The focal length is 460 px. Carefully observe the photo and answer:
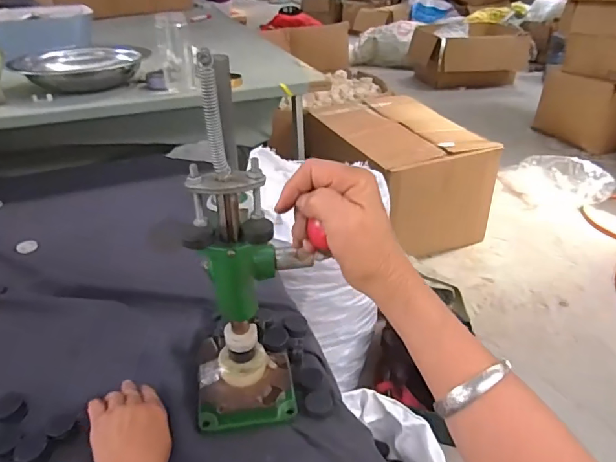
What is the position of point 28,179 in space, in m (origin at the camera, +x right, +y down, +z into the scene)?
(-0.659, -0.121, 1.073)

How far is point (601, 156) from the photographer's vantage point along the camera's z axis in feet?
7.613

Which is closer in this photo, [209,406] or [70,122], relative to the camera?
[209,406]

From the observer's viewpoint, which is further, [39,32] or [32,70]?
[39,32]

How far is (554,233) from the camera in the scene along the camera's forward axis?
5.753 feet

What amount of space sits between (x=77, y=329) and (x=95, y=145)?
634 millimetres

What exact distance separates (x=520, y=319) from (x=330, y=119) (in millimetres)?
993

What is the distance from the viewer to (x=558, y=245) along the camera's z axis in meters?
1.698

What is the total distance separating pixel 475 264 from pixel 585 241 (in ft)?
1.597

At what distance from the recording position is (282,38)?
2386 millimetres

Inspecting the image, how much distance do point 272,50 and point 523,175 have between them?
1.293 meters

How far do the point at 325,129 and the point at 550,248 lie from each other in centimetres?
95.6

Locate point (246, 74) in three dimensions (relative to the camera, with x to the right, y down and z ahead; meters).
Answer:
(-0.149, -0.382, 1.114)

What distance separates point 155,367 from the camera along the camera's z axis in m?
0.604

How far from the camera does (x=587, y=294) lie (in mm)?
1502

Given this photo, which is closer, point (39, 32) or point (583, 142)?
point (39, 32)

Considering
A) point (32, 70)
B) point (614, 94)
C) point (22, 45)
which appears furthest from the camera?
point (614, 94)

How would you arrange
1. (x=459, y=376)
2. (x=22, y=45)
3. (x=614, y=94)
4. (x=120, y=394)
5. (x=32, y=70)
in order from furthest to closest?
1. (x=614, y=94)
2. (x=22, y=45)
3. (x=32, y=70)
4. (x=120, y=394)
5. (x=459, y=376)

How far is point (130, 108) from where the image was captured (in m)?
1.095

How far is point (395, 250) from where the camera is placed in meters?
0.324

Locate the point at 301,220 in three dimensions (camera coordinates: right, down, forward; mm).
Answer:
(-5, -8, 344)

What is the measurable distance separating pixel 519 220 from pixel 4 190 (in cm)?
170.7

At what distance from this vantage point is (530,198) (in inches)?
77.64
